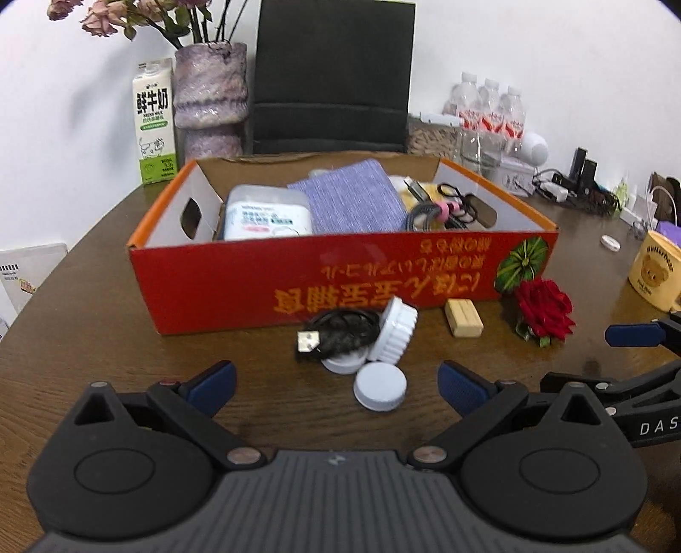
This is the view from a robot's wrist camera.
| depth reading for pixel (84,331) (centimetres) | 19.5 |
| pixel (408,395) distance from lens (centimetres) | 17.7 |
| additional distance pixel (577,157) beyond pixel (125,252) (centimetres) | 34.4 |
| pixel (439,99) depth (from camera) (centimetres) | 56.3 |
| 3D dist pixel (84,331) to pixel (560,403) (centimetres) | 29.7 |
